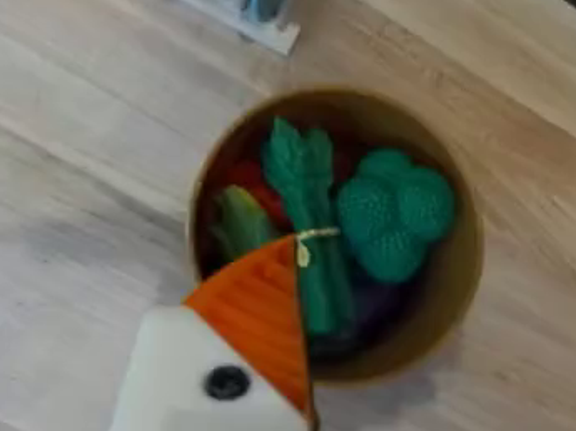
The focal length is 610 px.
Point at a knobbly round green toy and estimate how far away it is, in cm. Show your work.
Position in the image: (398, 197)
Edges: (356, 257), (426, 168)
Size in the image = √((426 - 356)² + (257 - 168)²) = 113 px
Physical size ≈ 5.4 cm
Depth = focal length × physical size / size in the image = 610 × 5.4 / 113 = 29.2 cm
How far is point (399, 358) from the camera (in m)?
0.292
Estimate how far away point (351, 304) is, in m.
0.292
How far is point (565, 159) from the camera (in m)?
0.419
